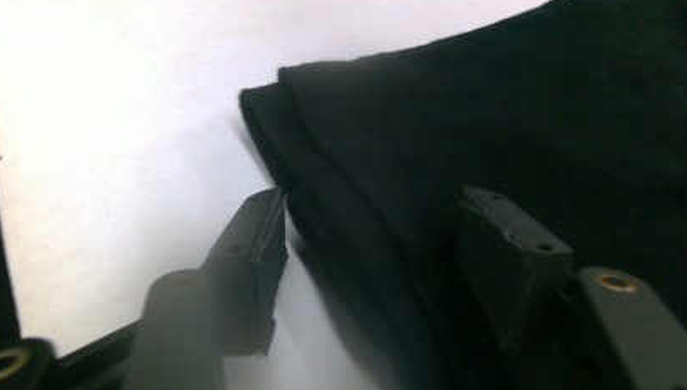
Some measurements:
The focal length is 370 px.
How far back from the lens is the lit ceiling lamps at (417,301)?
No lit ceiling lamps visible.
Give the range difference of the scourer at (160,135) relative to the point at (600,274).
Scourer not visible.
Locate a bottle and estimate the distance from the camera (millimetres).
No bottle visible.
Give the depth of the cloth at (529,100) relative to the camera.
154 mm.
